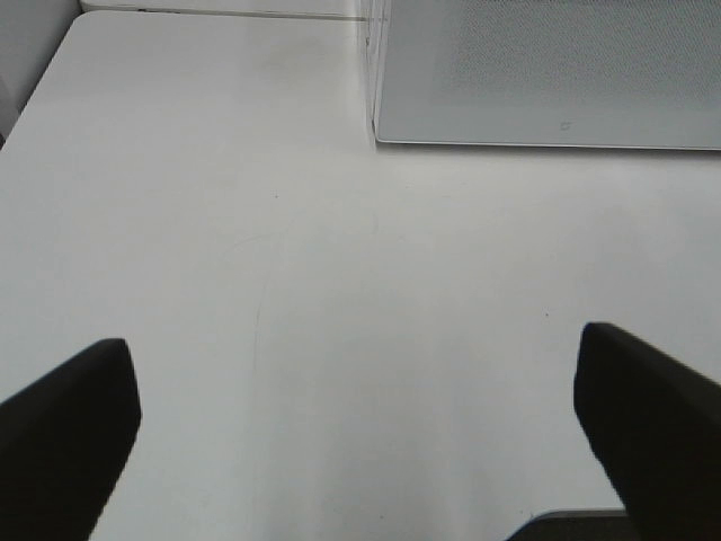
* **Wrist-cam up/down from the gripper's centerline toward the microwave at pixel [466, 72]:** up
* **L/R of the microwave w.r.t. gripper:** right
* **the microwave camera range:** 48.6 centimetres
